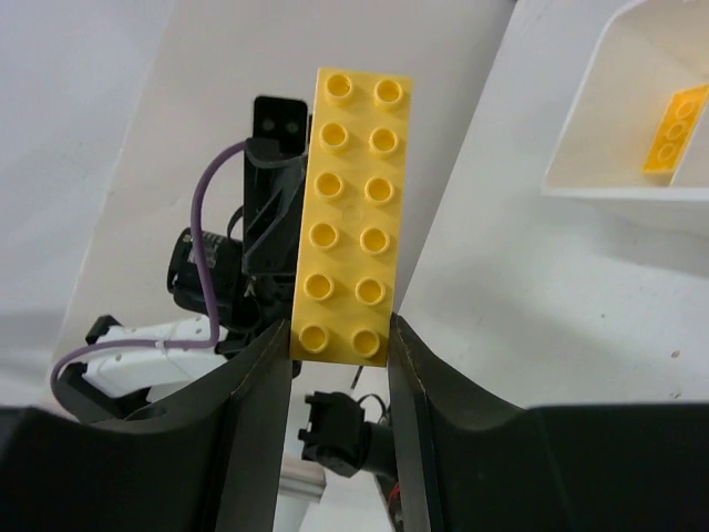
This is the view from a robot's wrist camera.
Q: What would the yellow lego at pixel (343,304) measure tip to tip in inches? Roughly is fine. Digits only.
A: 3
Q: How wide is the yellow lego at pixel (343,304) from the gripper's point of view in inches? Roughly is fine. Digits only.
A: 1
